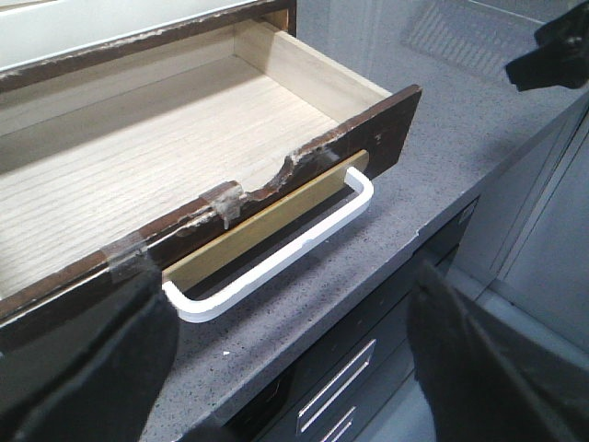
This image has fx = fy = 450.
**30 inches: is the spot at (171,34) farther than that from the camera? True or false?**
false

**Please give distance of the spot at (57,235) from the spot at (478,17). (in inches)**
35.2 inches

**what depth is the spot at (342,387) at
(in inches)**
25.7 inches

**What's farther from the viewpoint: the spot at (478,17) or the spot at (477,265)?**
the spot at (477,265)

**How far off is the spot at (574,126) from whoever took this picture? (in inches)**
34.5 inches

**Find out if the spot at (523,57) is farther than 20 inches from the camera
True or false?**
false

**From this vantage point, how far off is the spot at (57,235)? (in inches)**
12.4 inches

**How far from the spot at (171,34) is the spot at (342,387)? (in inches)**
20.6 inches

